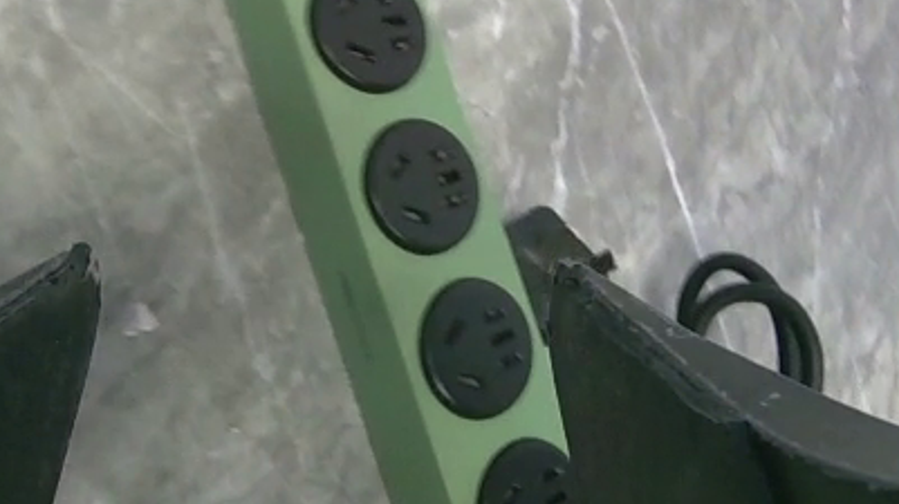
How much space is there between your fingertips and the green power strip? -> around 8.2 centimetres
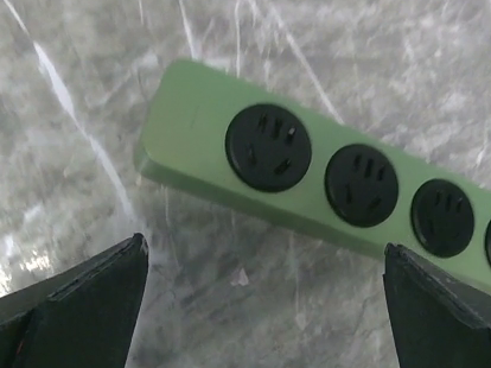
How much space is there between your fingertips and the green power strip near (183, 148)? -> around 5.5 centimetres
